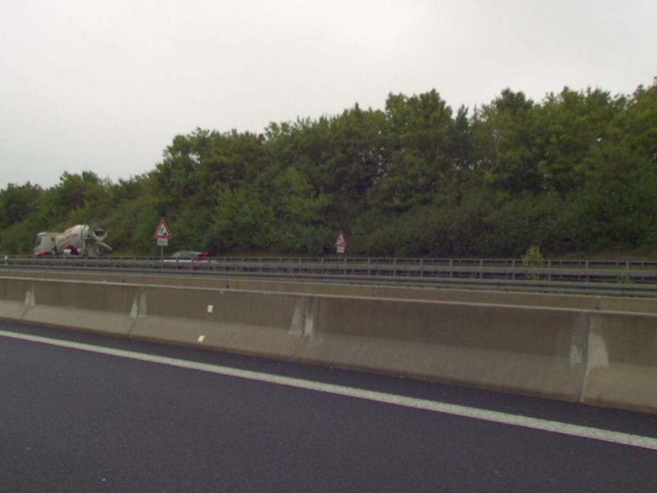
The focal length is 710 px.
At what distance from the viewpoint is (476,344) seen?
7351mm

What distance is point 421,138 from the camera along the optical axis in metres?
54.7

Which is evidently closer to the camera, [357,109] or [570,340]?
[570,340]

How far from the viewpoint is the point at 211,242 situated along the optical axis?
214ft

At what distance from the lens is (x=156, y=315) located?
423 inches

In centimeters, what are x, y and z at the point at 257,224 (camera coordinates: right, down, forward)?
(-612, -190, 6159)

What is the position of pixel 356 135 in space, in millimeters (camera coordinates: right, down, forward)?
(2344, -9115, 60059)

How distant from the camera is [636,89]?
50735 millimetres

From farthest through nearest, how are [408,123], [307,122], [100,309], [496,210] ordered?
[307,122], [408,123], [496,210], [100,309]

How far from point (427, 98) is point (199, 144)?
87.4 ft

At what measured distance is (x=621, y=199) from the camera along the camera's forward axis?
1665 inches

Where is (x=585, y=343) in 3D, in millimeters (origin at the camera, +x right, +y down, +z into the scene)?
(2346, 856, 6610)

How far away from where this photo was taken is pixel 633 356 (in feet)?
20.7

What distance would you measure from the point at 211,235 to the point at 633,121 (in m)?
36.8

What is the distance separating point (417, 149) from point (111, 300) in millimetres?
46339

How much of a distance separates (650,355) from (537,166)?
43.3 metres

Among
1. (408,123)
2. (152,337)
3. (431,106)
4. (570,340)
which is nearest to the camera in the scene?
(570,340)

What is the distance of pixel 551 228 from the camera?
145ft

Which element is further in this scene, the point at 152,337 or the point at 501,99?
the point at 501,99

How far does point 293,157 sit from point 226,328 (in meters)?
55.6

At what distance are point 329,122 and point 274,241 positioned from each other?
46.5 feet

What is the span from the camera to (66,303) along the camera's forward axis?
12468mm

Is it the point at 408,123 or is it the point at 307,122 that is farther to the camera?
the point at 307,122
